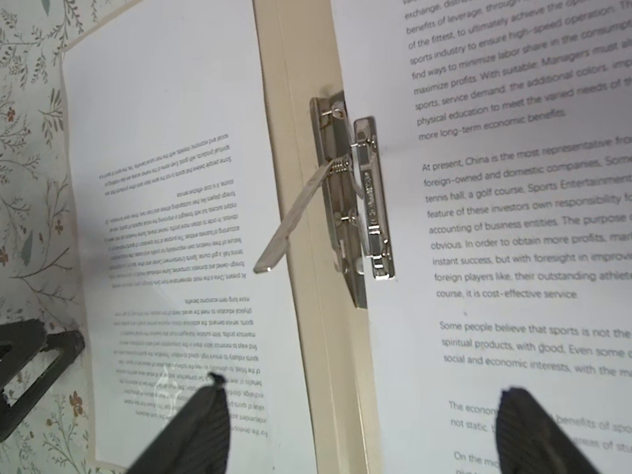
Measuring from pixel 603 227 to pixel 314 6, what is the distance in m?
0.164

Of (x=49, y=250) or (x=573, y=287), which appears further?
(x=49, y=250)

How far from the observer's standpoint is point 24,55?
401 millimetres

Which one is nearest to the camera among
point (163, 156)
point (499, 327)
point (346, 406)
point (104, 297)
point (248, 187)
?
point (499, 327)

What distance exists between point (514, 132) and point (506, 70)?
0.024 m

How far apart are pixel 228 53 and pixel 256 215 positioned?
9.1 cm

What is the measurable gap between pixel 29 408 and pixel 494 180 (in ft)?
1.195

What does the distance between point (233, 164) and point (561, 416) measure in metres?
0.198

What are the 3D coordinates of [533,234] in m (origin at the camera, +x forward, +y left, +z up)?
(0.162, -0.086, 0.001)

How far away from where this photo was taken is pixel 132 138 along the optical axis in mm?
314

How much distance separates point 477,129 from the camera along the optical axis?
169mm

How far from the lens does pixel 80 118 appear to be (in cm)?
35.3

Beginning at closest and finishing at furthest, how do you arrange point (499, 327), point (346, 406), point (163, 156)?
point (499, 327) → point (346, 406) → point (163, 156)

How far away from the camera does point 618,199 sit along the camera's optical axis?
0.143 metres

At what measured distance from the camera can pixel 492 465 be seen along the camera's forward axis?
18.6 cm

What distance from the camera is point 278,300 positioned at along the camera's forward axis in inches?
9.71

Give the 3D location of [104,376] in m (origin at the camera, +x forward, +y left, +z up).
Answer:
(0.361, 0.155, -0.094)

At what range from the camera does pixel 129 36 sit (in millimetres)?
306

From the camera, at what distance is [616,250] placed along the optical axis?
14.6 centimetres

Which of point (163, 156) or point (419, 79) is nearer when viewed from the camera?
point (419, 79)

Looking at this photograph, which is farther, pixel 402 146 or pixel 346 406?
pixel 346 406

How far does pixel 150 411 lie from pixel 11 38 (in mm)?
344

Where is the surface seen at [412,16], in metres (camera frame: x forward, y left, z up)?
(0.179, -0.044, 0.093)
